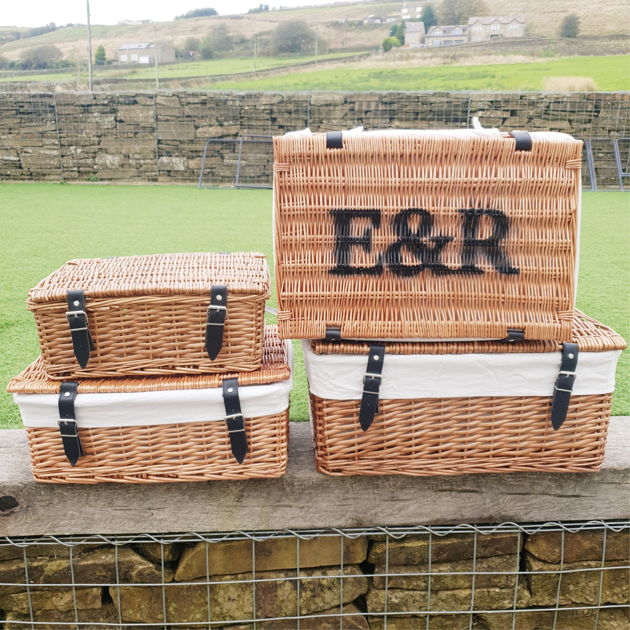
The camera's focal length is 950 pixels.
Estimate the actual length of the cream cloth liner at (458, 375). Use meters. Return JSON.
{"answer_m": 0.4}
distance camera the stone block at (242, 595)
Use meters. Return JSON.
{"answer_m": 1.5}
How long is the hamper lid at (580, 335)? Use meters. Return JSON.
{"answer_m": 0.4}
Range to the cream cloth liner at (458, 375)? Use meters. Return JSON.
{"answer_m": 1.4}
